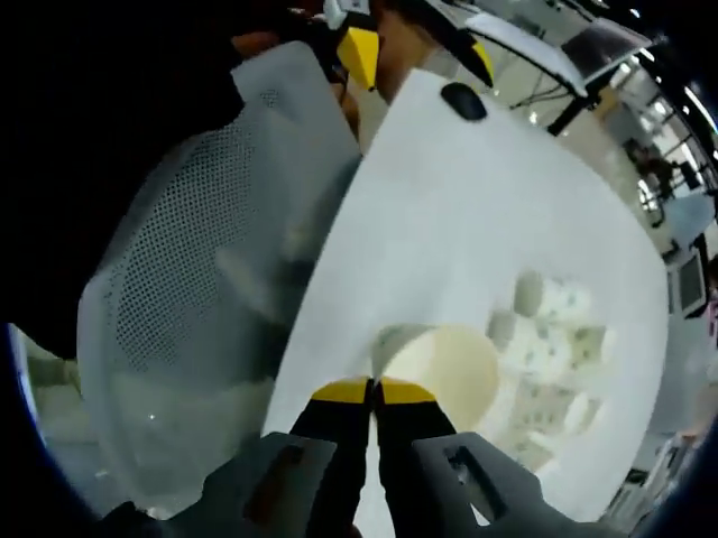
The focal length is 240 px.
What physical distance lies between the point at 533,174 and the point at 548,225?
9.5 cm

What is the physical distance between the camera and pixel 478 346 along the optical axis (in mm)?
102

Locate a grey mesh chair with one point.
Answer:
(191, 280)

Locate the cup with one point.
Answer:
(443,370)

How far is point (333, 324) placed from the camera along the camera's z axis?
219 mm

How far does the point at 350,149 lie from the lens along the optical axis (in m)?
0.255

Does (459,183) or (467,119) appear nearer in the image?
(459,183)

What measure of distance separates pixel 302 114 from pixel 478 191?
0.227 m

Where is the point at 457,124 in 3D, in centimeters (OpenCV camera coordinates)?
(13.3, -23.1, 30.2)

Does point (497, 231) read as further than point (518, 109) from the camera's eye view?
No

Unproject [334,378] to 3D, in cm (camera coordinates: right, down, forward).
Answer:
(-3.5, 9.9, 20.8)

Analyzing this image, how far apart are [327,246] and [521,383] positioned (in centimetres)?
27.7

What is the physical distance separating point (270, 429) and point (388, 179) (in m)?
0.302

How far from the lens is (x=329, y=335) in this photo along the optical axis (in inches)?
8.52

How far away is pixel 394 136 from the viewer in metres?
0.279

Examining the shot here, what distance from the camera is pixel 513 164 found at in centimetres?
29.8

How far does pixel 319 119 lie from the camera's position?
0.194 meters

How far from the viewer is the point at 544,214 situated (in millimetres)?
283

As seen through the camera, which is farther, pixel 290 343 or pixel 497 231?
pixel 497 231
